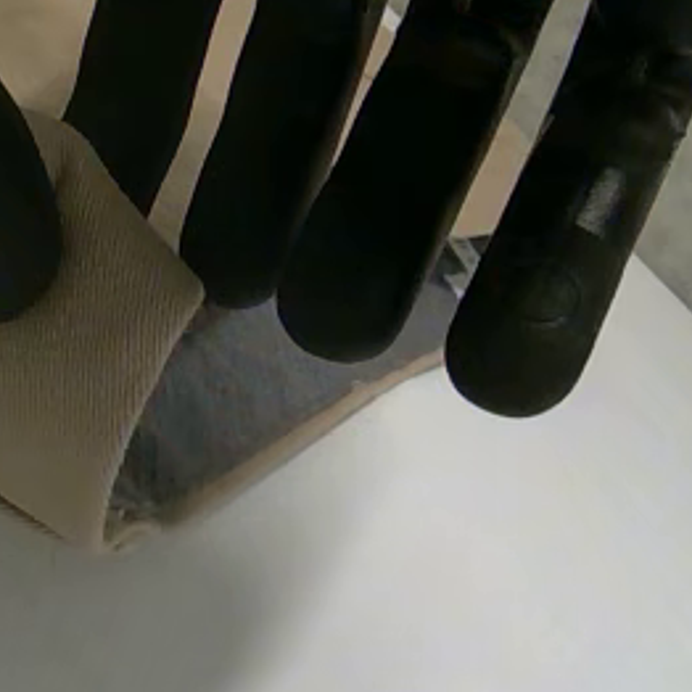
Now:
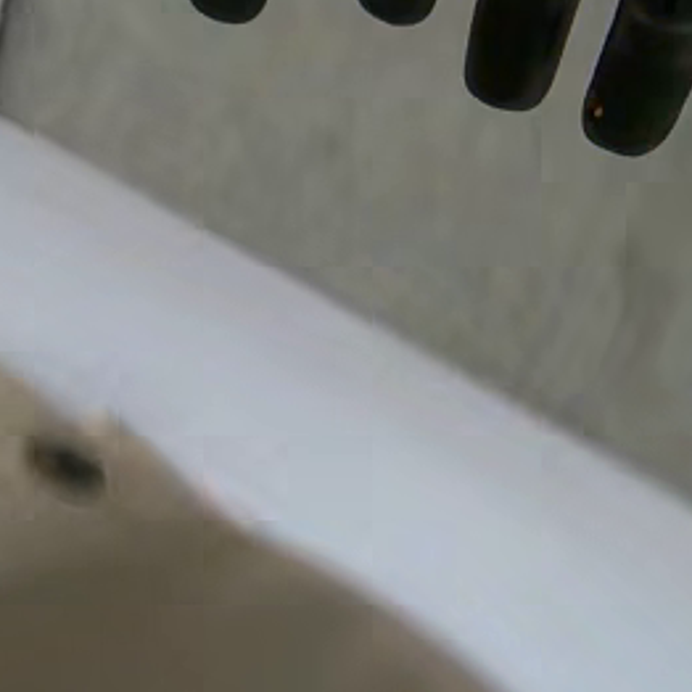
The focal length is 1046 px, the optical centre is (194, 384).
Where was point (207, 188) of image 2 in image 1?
out of view
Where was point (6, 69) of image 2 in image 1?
out of view
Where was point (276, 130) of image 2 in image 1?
out of view
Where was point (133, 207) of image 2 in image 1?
out of view
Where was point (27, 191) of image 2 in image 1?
out of view
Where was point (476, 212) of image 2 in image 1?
out of view
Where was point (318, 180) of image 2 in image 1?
out of view
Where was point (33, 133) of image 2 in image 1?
out of view
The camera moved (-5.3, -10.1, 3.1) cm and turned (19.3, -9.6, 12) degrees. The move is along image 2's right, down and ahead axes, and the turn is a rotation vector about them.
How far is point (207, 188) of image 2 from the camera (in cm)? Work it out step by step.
Same point in image 1: out of view, so can't triangulate
Depth ≈ 81.2 cm
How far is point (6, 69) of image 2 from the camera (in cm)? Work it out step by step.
Same point in image 1: out of view, so can't triangulate
Depth ≈ 94.0 cm
